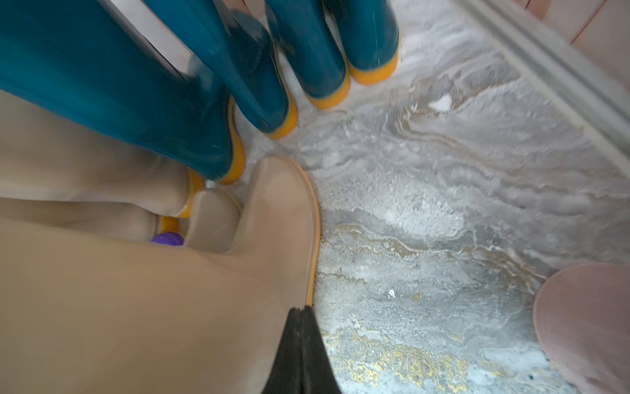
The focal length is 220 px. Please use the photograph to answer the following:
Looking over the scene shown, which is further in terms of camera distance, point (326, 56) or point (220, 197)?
point (220, 197)

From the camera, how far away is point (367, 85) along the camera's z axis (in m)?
0.282

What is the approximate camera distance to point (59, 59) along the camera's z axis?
13.9 centimetres

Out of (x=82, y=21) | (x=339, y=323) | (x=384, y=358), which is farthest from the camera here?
(x=339, y=323)

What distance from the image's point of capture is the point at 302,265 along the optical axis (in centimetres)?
23.1

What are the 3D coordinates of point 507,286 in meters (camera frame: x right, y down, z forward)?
(0.175, 0.073, 0.187)

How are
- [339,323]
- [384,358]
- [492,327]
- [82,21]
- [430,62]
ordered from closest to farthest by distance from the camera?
[82,21], [492,327], [384,358], [339,323], [430,62]

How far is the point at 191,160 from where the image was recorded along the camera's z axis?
259mm

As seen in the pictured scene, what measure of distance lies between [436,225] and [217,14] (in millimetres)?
256

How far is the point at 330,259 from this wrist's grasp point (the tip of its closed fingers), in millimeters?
160

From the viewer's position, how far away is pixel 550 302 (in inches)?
6.52

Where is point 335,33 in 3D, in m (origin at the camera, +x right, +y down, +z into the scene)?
(0.036, -0.162, 0.238)

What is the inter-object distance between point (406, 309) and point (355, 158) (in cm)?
15.9

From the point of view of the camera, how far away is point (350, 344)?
22.3cm

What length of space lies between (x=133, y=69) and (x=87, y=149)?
0.093 meters

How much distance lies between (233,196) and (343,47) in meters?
0.223

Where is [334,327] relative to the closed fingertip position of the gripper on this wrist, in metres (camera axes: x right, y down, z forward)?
(0.033, 0.080, 0.137)

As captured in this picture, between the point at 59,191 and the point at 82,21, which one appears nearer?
the point at 82,21

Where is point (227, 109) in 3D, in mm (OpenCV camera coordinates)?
(-116, -122, 340)

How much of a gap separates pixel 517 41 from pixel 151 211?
473 millimetres

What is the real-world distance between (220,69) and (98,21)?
9.6 centimetres

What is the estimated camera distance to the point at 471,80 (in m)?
0.240

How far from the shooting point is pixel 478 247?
7.92 inches

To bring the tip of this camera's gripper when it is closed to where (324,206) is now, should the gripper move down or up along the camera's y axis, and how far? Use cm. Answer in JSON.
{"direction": "up", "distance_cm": 3.7}

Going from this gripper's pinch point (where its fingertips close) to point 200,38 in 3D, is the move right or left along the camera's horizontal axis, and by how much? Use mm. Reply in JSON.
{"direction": "left", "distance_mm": 76}

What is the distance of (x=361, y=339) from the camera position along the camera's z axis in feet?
0.721

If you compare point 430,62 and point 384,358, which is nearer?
point 384,358
